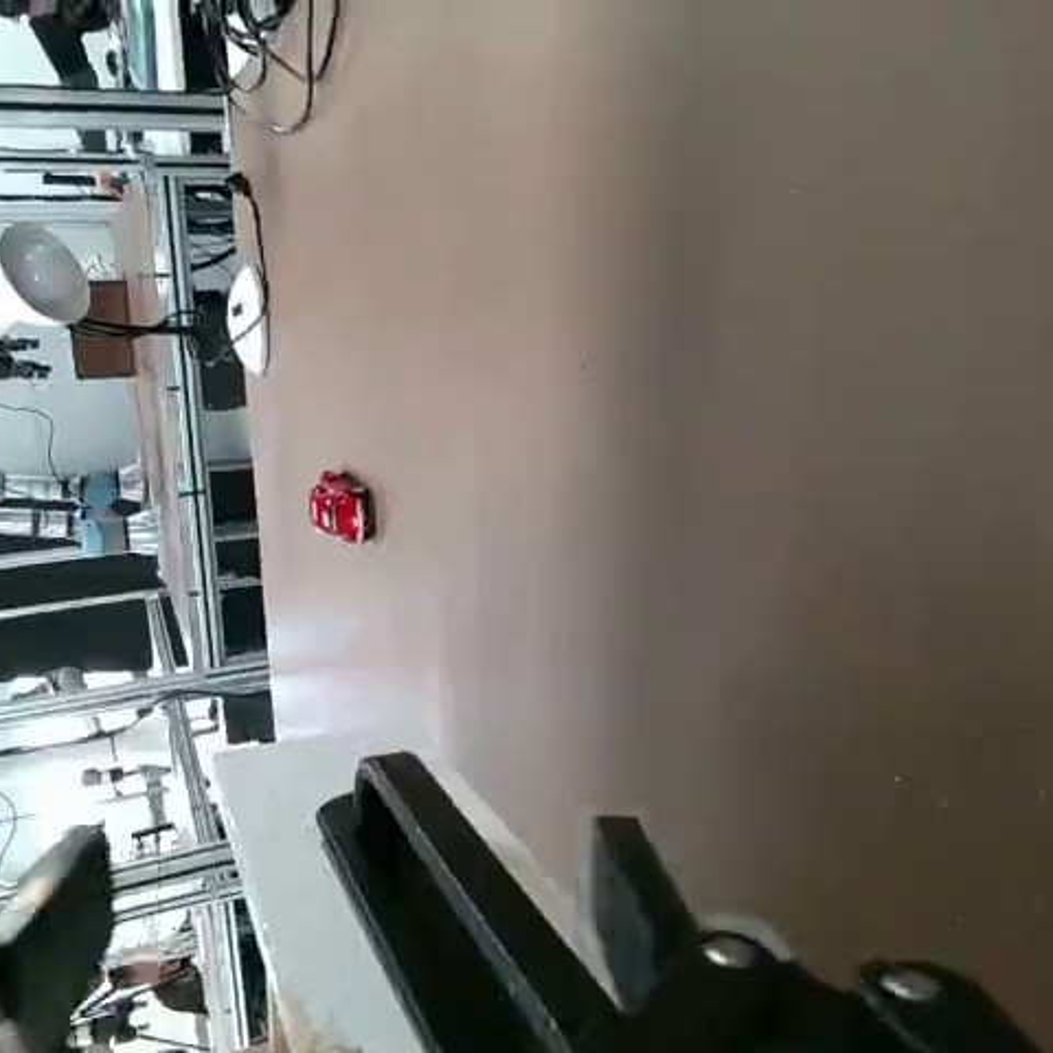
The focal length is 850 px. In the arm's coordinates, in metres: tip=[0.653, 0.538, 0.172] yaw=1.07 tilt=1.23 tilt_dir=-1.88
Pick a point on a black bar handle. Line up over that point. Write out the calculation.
Black bar handle: at (461, 900)
Where the gripper would land: (1024, 674)
Error right in the image ≈ -0.007 m
Error up in the image ≈ -0.028 m
Image right, in the arm's axes = (cos(yaw), sin(yaw)) = (cos(1.07), sin(1.07)) = (0.480, 0.877)
Image up, in the arm's axes = (-sin(yaw), cos(yaw)) = (-0.877, 0.480)
Move = error right × image right + error up × image up = -0.007 × (0.480, 0.877) + (-0.028) × (-0.877, 0.480) = (0.021, -0.020) m
Goal = tip + move = (0.653, 0.538) + (0.021, -0.020) = (0.674, 0.518) m
Distance to move = √(0.021² + (-0.020)²) = 0.029 m
Lined up to begin with (within 0.02 m)? 0.029 ≥ 0.02, so no
